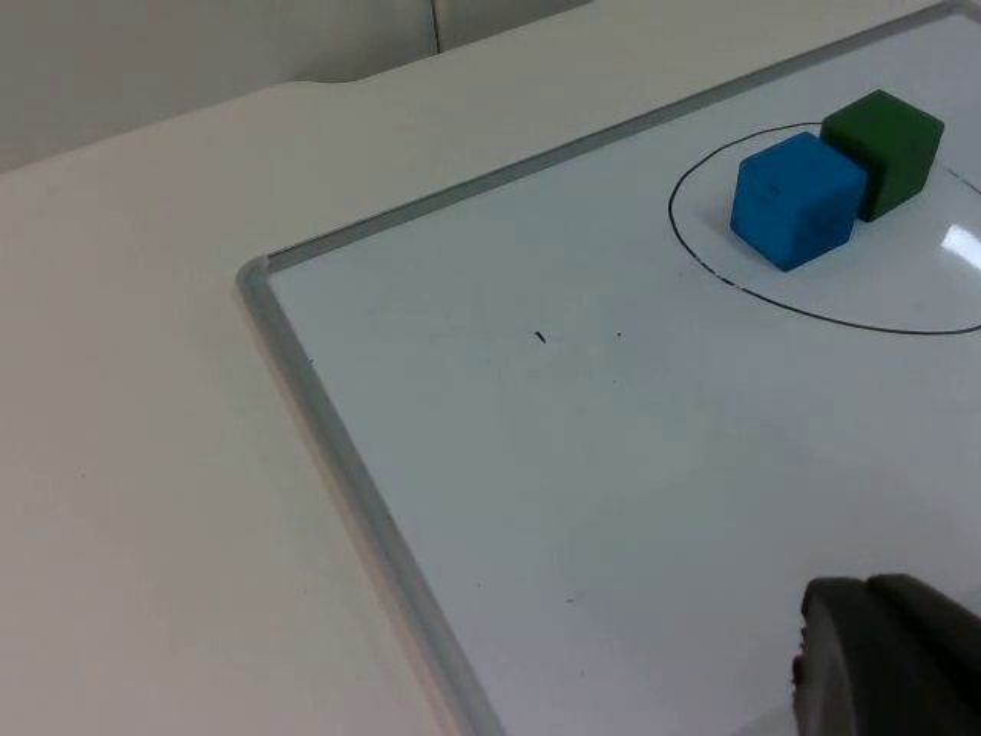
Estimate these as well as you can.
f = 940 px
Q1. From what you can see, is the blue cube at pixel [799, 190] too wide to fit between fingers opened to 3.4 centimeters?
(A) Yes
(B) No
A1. (A)

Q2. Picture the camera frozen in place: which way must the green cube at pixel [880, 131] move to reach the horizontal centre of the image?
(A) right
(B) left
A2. (B)

